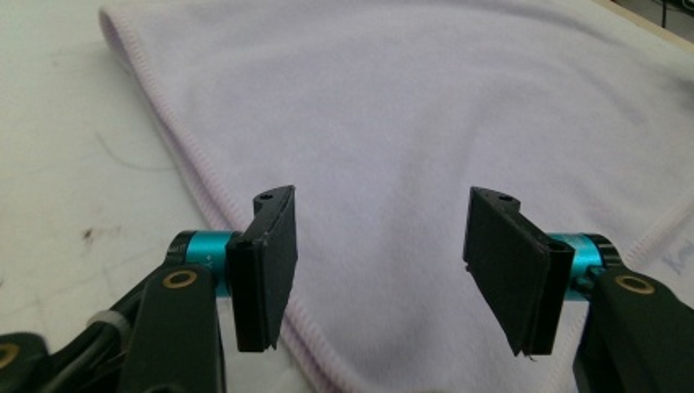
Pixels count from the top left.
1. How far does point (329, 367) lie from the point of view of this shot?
119 millimeters
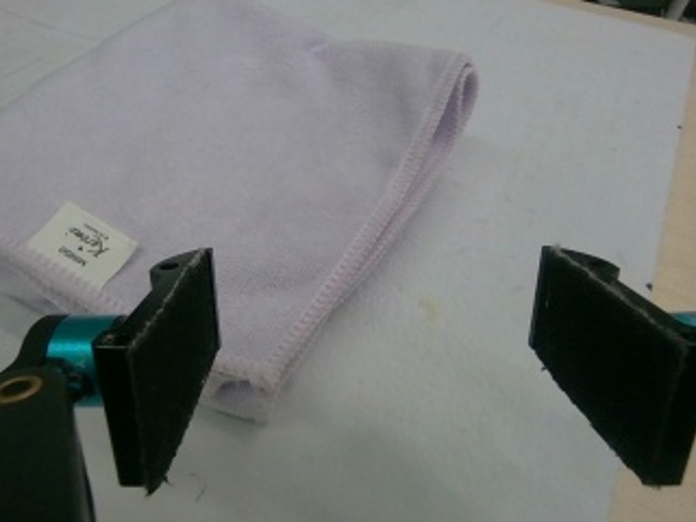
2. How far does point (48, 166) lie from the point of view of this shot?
164 millimeters
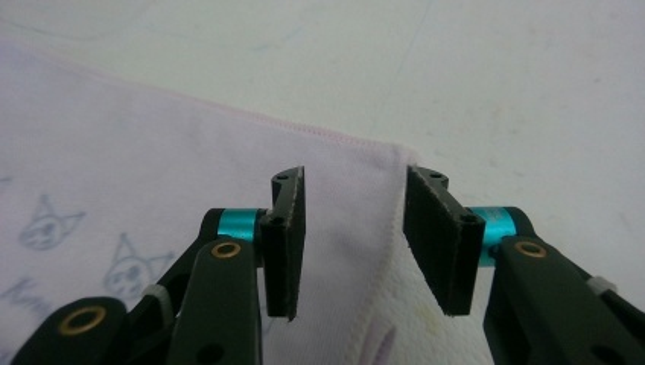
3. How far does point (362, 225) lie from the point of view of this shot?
143 millimeters
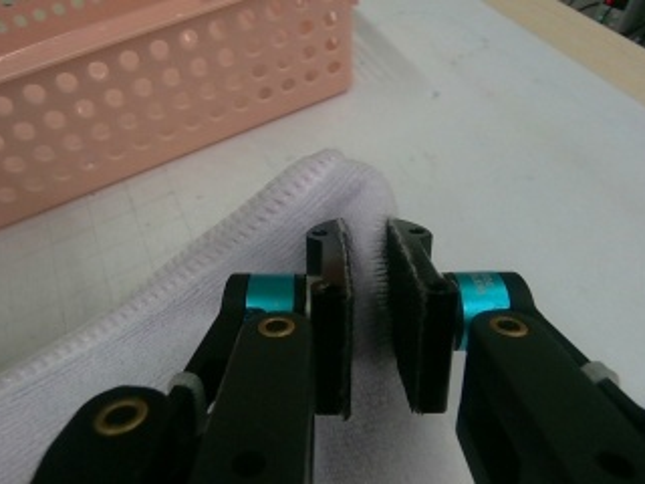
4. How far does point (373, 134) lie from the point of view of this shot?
261 millimeters
